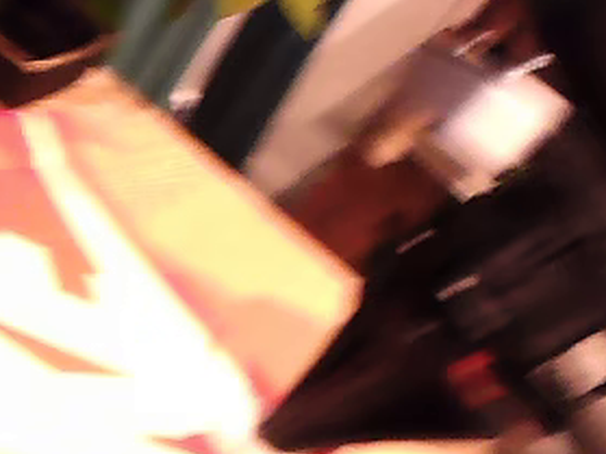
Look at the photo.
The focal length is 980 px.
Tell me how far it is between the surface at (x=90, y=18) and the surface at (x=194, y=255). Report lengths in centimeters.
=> 20.4 cm.
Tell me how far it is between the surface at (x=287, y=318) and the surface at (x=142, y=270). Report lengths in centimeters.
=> 26.5 cm.
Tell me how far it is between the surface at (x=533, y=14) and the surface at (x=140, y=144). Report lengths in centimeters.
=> 44.3 cm.
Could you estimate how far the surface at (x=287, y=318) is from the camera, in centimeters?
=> 66.6 cm.
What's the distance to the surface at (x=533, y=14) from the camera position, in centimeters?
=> 31.1 cm.
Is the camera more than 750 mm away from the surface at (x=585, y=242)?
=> No.
